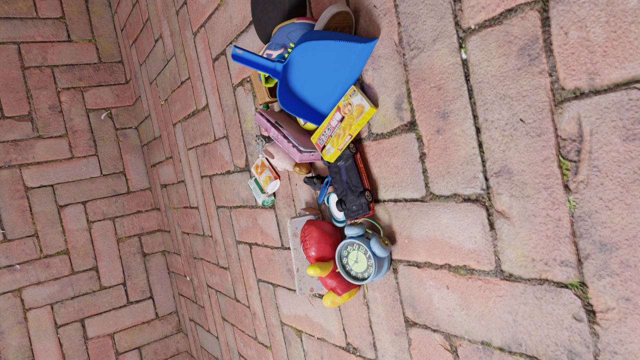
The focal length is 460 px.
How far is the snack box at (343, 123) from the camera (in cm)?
96.1
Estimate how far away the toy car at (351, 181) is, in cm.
99.7
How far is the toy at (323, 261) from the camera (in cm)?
110.0
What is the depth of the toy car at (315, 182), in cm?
113.5
